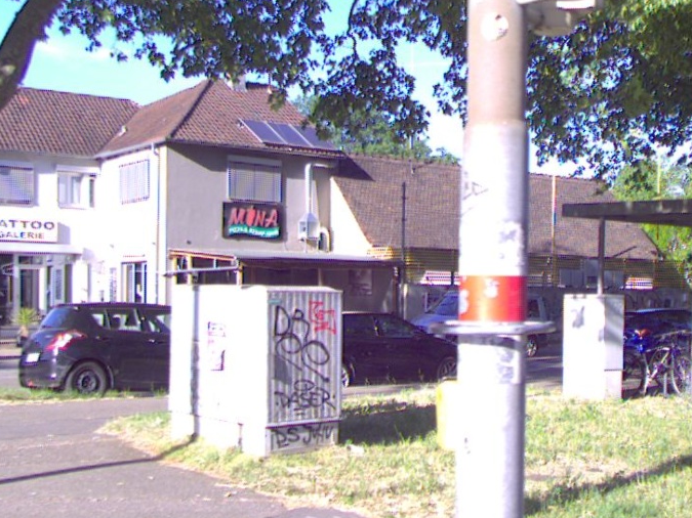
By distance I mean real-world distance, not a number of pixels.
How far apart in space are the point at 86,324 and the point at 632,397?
25.3 ft

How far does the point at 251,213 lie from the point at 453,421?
84.9 ft

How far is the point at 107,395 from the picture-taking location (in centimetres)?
1443

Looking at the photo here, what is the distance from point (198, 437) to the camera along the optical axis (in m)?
8.95

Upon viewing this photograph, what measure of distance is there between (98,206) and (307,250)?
30.1 feet

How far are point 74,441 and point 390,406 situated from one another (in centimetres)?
381

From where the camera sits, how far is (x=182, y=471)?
26.1 feet

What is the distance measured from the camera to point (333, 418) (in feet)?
34.4

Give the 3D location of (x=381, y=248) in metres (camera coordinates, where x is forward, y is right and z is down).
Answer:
(36.00, 1.30, -0.35)

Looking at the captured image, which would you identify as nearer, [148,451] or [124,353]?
[148,451]

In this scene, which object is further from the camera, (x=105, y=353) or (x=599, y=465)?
(x=105, y=353)

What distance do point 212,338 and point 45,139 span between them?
32950mm

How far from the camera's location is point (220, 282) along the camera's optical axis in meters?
8.87

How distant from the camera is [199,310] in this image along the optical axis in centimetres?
902

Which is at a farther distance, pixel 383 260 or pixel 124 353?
pixel 383 260

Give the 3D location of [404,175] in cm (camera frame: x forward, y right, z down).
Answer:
(3966, 229, -309)

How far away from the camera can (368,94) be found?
19.5 metres

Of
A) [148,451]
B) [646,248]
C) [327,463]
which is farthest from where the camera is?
[646,248]

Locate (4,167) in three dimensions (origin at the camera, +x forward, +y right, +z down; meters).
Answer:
(38.31, -12.56, -3.21)

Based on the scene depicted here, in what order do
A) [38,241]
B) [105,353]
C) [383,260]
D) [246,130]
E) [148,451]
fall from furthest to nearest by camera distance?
[38,241] > [246,130] > [383,260] > [105,353] > [148,451]

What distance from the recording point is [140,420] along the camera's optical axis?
10.7 m

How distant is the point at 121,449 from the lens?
889 centimetres

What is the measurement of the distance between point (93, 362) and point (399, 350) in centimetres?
570
